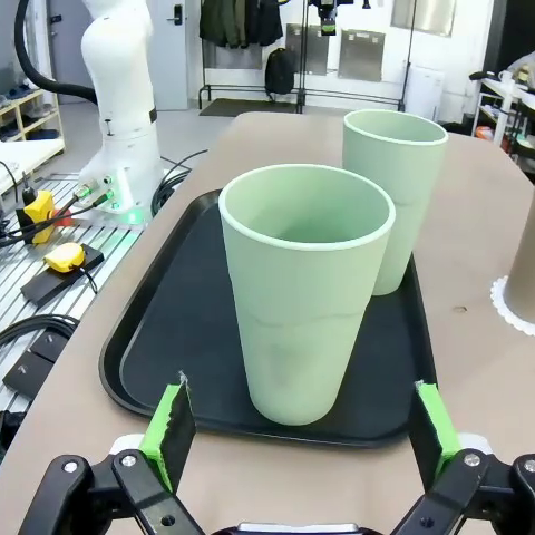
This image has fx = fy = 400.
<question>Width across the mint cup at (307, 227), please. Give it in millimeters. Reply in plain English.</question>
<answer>The true width of the mint cup at (307, 227) is 71 mm.</answer>
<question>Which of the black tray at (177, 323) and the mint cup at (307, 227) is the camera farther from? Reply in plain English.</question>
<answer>Of the black tray at (177, 323) and the mint cup at (307, 227), the more distant from the viewpoint is the black tray.</answer>
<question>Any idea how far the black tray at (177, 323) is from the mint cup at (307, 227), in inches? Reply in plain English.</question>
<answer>The straight-line distance between the black tray at (177, 323) and the mint cup at (307, 227) is 6.3 in.</answer>
